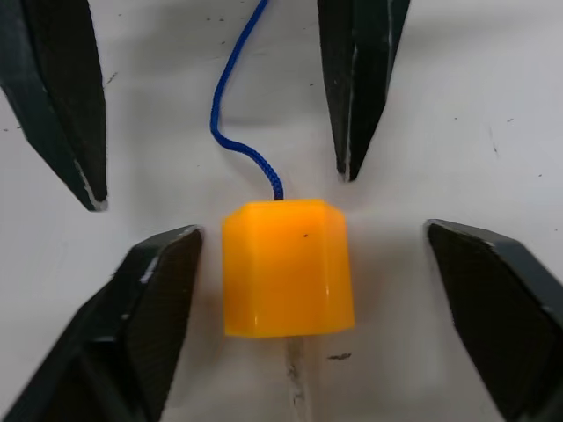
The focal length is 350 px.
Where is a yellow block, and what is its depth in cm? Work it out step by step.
Position in the image: (286, 267)
Edge pixels: (285, 200), (290, 335)
Size in the image = √((290 − 285)² + (335 − 200)²) = 135 px
Real size ≈ 3.0 cm
Depth = focal length × real size ÷ size in the image = 350 × 3.0 ÷ 135 = 7.8 cm
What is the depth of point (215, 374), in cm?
8.8
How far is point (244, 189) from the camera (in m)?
0.103
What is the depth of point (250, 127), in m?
0.109
